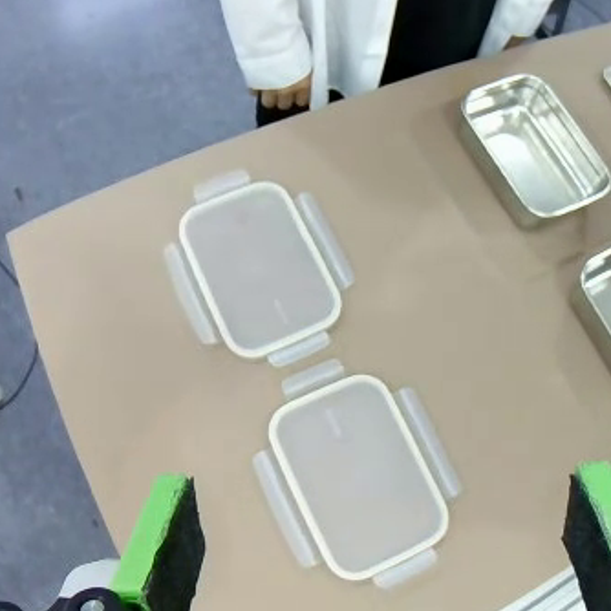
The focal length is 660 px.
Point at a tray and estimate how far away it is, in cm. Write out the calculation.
Pixel: (536, 156)
Opposite edges: (490, 85), (571, 211)
Apparent span = sqrt((571 - 490)**2 + (211 - 85)**2) = 150 px
Real span ~ 18.5 cm
Distance from the camera = focal length * real span / apparent span = 660 * 18.5 / 150 = 81.4 cm
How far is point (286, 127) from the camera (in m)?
0.766
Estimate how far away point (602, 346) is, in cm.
71.0
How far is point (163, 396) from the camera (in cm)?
63.8
